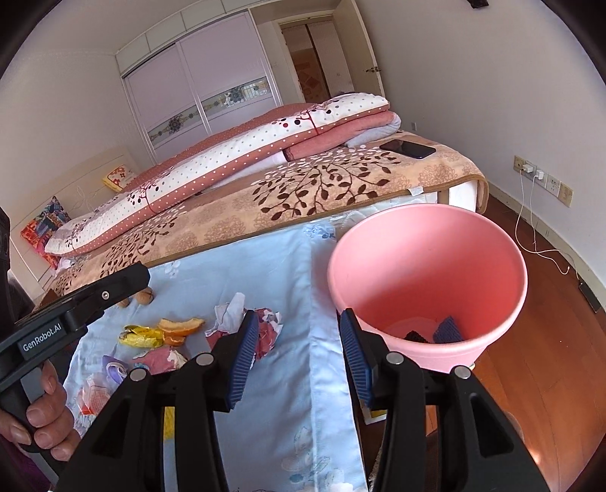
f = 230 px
Looking at this photo, what's the depth of the spot at (456, 247) in cm? Return JSON. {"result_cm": 27.9}
Does the gap between the lens and the spot at (245, 126) exceed 100 centimeters? Return JSON. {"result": true}
The spot at (366, 168) is further than the spot at (189, 293) by how much in cm? Return JSON. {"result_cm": 14.2}
is the spot at (464, 148) closer than 70 centimeters to the camera
Return JSON. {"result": false}
